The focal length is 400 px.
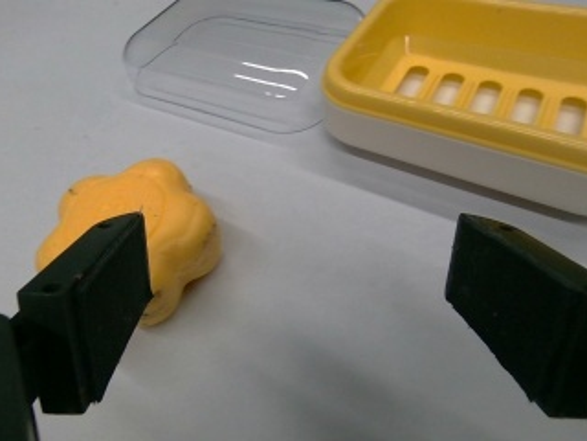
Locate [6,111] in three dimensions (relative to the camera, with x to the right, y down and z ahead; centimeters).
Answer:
(-18.4, -7.0, 24.0)

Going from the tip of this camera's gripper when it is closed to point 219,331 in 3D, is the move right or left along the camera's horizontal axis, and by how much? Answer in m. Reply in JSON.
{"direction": "left", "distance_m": 0.028}

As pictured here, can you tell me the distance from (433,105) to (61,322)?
0.141 meters

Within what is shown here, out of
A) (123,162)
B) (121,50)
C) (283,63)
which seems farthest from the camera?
(121,50)

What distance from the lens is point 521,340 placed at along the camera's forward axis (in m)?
0.077

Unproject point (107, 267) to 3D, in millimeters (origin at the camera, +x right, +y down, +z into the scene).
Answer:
(-35, 9, 72)

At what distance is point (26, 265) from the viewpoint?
0.168 m

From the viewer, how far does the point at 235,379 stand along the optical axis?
0.440ft

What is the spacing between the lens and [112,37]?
0.282m

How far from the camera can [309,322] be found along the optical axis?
144mm

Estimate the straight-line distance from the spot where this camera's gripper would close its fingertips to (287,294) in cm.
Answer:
4.4

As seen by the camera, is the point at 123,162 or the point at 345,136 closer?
the point at 345,136

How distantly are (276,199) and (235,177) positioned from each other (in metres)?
0.025

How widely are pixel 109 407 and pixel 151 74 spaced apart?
0.197 meters

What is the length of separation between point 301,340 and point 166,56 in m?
0.211

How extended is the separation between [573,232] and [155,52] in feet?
0.834

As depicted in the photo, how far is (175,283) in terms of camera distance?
137 mm

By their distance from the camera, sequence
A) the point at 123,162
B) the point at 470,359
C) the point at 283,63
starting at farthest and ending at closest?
1. the point at 283,63
2. the point at 123,162
3. the point at 470,359

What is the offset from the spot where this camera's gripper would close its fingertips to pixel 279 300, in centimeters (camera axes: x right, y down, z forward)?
(-0.6, 2.4, 3.7)

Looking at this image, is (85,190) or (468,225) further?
(85,190)

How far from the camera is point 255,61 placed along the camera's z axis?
245 mm

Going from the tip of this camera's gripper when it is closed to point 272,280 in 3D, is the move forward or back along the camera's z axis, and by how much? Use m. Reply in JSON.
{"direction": "forward", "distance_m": 0.043}

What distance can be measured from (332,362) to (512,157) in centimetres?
9.6

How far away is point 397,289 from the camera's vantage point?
15.0cm

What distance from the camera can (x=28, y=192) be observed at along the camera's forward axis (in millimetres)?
196

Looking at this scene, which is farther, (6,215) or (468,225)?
(6,215)

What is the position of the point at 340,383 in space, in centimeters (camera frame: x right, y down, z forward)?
(1.5, 5.3, 13.2)
